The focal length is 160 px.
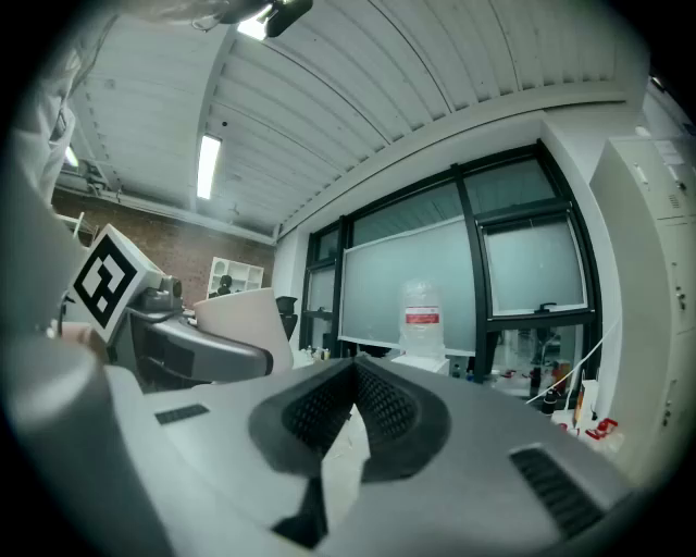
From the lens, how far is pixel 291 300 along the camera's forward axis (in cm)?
157.5

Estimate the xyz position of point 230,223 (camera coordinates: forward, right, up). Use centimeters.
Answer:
(267.0, -234.2, 105.7)

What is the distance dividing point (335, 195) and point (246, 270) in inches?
89.30

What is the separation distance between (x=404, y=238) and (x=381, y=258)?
34.4 cm

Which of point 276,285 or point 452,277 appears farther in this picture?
point 276,285

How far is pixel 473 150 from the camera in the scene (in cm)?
108.0

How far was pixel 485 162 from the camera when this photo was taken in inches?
43.86

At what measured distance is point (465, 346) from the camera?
1.116 metres

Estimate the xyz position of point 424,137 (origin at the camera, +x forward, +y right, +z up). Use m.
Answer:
(1.221, 0.704, 1.356)

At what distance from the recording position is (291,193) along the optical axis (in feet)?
7.552

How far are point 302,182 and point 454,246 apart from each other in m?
2.070

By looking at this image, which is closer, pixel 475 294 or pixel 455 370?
pixel 475 294

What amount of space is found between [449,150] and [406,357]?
1776mm

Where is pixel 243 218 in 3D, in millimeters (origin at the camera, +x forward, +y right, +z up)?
(2901, -2214, 1230)

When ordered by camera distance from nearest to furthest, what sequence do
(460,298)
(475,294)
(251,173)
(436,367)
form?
(436,367) < (475,294) < (460,298) < (251,173)

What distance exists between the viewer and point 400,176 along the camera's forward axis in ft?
5.216

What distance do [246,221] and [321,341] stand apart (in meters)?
2.845

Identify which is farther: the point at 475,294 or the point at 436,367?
the point at 475,294

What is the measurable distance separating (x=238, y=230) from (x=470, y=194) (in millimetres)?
3653

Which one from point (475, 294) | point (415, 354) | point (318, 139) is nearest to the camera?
point (415, 354)

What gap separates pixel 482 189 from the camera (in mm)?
1205

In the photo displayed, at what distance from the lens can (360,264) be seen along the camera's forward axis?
82.30 inches

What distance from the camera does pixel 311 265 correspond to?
2.778 metres
